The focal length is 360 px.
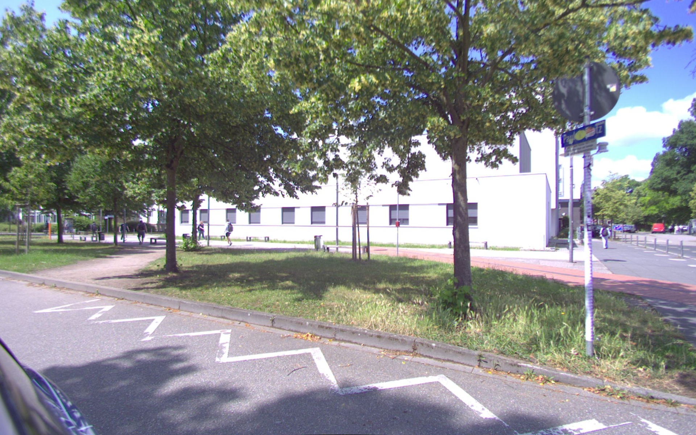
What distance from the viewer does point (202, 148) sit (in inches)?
388

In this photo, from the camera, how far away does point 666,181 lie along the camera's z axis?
54553mm

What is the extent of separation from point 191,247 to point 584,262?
16366mm

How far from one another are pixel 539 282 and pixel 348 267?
5256 millimetres

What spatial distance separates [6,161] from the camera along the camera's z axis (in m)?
15.1

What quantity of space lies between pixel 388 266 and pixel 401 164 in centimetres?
455

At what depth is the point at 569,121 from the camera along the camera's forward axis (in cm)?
525

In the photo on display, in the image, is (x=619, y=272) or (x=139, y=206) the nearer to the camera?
(x=619, y=272)

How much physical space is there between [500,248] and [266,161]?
1836 cm

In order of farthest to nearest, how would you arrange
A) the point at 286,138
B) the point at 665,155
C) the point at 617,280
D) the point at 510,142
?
the point at 665,155 → the point at 617,280 → the point at 286,138 → the point at 510,142

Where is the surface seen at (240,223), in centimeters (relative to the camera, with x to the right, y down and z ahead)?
(-974, 65, 3456)

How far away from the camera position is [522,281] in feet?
26.8

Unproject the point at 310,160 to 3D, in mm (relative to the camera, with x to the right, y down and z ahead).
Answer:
(-593, -1024, 6762)

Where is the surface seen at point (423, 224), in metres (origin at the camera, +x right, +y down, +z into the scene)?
(5.62, 0.58, 25.23)

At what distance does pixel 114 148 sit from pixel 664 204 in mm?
92170

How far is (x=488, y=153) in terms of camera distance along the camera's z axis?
5.94 m

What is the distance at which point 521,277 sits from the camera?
8976 millimetres

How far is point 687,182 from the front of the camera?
2047 inches

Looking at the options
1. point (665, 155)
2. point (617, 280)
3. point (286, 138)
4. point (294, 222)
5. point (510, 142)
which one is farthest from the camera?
point (665, 155)

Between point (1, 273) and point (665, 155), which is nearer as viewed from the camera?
point (1, 273)

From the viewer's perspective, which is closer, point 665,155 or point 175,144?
point 175,144

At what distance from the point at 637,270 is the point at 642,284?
3780mm

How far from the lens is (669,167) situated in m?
52.8
